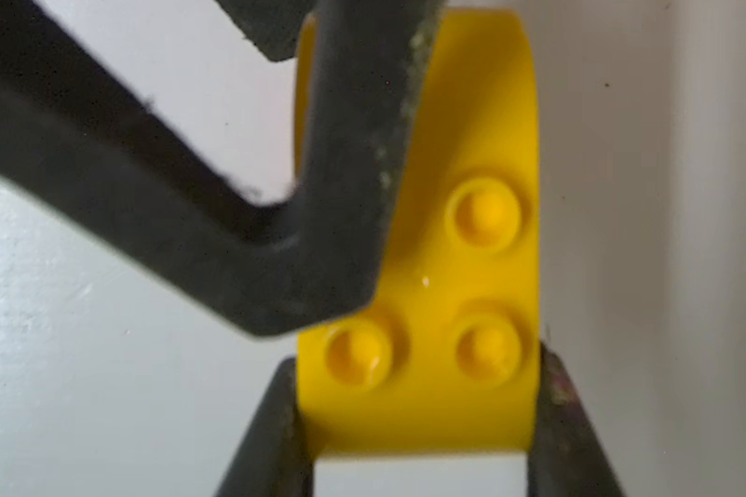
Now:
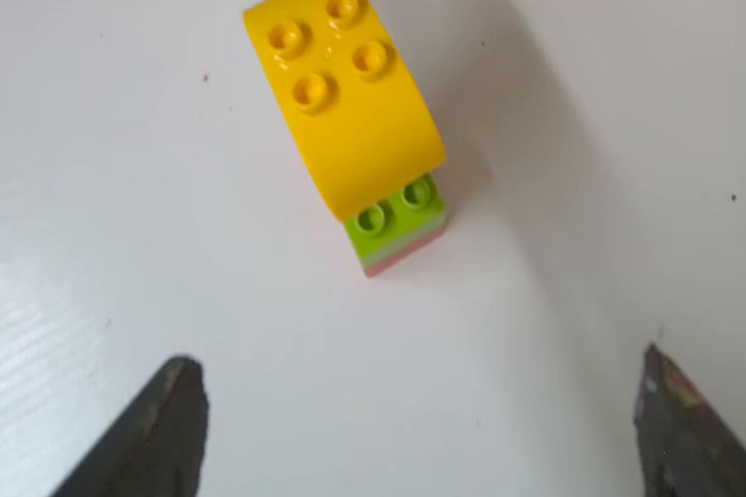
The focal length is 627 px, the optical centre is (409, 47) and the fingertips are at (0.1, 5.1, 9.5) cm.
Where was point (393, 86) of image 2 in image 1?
[499, 390]
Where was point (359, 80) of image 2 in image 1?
[449, 368]
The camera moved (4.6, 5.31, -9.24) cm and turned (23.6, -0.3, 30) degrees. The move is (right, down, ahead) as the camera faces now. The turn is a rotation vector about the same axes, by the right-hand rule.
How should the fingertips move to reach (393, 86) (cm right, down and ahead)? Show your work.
Same point in image 1: (499, 390)
Lens distortion: small
With the camera's turn undone = (499, 390) rotated by (-23.6, 0.3, -30) degrees = (841, 690)
Parallax in y = 690 - 86 = 604 px
Pixels from centre = 690 - 47 = 643 px
Depth = (focal length * move down - pixels from centre * move ahead) / parallax = (627 * 5.31 - 643 * (-9.24)) / 604 = (3329.37 - (-5941.32)) / 604 = 9270.69 / 604 = 15.3 cm
Right of the camera = (x - centre x) * depth / focal length = (393 - 409) * 15.3 / 627 = -0.4 cm
Down from the camera = (y - centre y) * depth / focal length = (86 - 47) * 15.3 / 627 = 1.0 cm
From the fingertips = (right, down, depth) - fingertips = (-0.4, 1.0, 15.3) - (0.1, 5.1, 9.5) = (-0.5, -4.1, 5.8) cm
Between the fingers? no
